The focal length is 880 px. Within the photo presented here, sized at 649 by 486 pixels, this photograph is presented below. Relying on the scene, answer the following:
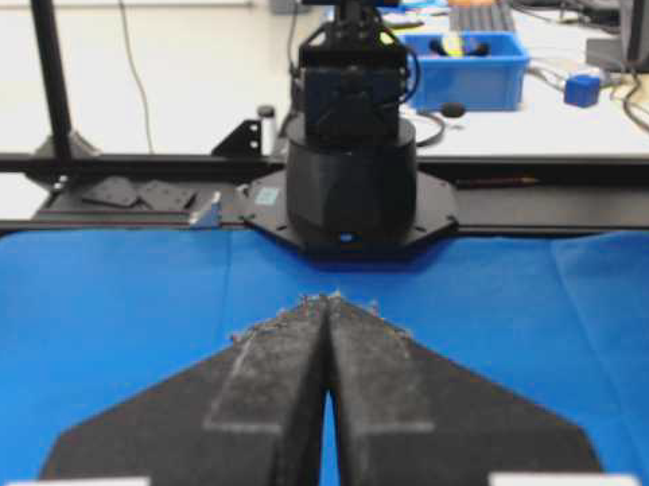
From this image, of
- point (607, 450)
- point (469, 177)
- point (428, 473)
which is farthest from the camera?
point (469, 177)

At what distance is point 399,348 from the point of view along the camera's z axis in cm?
11.9

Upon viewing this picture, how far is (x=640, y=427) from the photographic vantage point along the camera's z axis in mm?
583

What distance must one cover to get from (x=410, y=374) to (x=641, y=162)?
2.944ft

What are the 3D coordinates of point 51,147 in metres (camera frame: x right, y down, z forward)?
(-0.305, -0.107, 0.991)

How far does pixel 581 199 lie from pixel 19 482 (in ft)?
2.003

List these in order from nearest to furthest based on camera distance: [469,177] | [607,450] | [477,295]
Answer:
[607,450] < [477,295] < [469,177]

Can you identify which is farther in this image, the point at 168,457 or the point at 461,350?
the point at 461,350

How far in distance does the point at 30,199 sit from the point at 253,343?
0.887 metres

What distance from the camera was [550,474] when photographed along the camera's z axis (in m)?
0.078

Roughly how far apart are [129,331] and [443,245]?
29.9 cm

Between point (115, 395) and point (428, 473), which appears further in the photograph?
point (115, 395)

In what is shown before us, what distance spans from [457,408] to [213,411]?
2.6cm

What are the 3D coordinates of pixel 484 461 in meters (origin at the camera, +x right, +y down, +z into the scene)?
(0.015, 0.020, 0.080)

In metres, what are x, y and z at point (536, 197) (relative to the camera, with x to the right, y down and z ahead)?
(0.219, -0.047, 0.905)

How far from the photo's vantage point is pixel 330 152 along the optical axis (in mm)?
772

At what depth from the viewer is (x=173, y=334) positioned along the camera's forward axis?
0.679 meters

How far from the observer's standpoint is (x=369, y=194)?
2.562 feet

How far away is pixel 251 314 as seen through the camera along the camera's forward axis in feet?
2.314

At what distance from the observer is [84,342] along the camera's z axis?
67.0cm

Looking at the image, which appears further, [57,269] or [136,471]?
[57,269]

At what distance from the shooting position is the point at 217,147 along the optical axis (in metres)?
0.964

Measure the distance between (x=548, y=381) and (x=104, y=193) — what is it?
1.684ft
